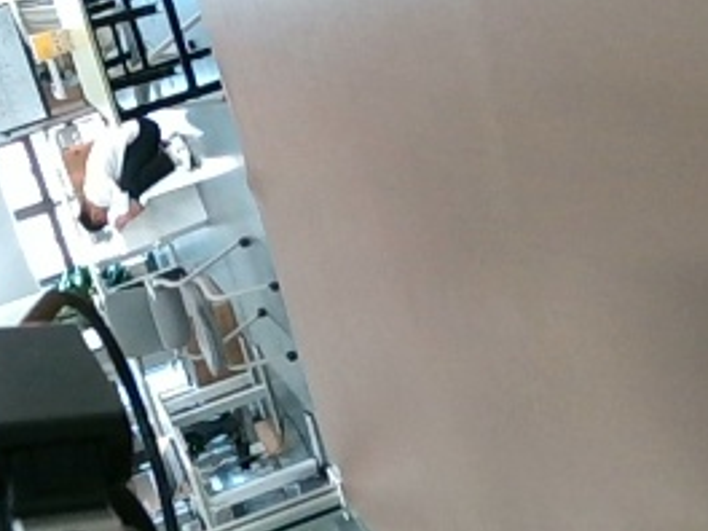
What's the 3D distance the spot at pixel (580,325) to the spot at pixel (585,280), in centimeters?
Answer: Approximately 3.9 cm
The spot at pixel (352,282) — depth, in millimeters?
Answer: Approximately 1083 mm
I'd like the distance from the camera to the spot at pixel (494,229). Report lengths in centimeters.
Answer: Approximately 71.9 cm
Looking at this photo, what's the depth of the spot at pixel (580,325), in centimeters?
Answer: Approximately 65.0 cm
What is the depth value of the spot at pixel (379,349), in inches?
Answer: Approximately 42.6 in
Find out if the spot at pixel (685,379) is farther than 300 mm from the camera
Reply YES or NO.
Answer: YES
